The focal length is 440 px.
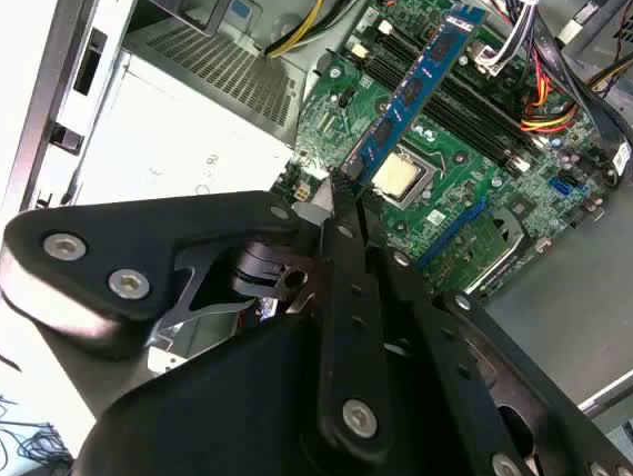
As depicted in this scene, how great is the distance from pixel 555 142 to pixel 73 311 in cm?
34.7

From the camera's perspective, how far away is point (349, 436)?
2.38 inches

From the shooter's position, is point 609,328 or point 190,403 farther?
point 609,328

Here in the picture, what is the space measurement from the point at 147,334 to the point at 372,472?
41 mm

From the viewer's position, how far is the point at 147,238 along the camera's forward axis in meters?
0.085

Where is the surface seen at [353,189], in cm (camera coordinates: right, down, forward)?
(1.3, -1.7, 15.8)

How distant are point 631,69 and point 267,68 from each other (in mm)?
218

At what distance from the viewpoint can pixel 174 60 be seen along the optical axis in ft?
0.638

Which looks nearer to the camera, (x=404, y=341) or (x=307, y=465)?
(x=307, y=465)

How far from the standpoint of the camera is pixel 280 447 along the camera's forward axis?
0.062 metres

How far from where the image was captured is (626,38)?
274 millimetres

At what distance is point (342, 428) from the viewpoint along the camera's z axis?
0.061 meters

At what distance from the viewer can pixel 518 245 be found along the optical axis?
1.001 ft

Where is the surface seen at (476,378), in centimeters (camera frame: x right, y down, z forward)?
(3.1, 2.7, 8.4)

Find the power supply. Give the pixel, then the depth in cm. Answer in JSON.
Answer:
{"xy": [162, 150], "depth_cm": 19.6}

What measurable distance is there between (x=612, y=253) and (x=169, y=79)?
329mm

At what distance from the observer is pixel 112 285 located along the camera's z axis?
7.1 centimetres

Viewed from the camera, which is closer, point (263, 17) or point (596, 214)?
point (263, 17)
